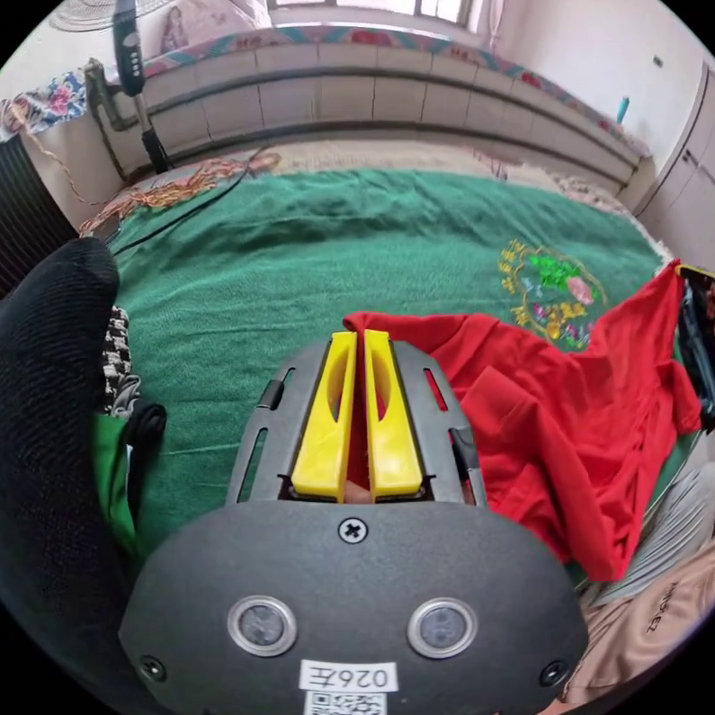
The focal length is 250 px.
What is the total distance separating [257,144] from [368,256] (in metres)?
1.311

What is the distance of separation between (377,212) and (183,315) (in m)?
0.466

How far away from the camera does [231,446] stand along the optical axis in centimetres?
33.0

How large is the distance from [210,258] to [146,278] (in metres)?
0.174

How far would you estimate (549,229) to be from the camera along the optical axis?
574 mm

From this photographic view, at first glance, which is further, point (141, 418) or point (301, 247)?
point (301, 247)

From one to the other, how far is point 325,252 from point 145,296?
41.0 centimetres

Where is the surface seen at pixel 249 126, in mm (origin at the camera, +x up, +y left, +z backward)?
(1252, 606, -952)

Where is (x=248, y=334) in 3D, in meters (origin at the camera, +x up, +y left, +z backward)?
(0.037, 0.181, -0.399)

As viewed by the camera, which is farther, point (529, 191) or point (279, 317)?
point (529, 191)

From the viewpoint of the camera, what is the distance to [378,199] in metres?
0.535

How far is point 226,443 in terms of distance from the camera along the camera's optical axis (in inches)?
13.03

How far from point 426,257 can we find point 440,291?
97 millimetres

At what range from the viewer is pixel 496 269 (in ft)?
1.614

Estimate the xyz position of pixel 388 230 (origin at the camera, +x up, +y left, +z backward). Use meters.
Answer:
(0.280, -0.068, -0.517)

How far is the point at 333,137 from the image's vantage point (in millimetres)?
1142

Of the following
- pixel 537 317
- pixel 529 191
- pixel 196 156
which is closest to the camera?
pixel 537 317

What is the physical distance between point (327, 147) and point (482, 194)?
55.6 cm

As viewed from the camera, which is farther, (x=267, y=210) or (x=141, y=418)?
(x=267, y=210)

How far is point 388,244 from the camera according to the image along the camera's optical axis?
50.5 centimetres

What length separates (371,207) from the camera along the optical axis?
52.4 cm

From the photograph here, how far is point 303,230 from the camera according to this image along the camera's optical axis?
0.496 meters

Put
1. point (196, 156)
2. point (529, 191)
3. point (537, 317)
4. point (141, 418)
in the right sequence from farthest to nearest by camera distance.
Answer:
1. point (196, 156)
2. point (529, 191)
3. point (537, 317)
4. point (141, 418)
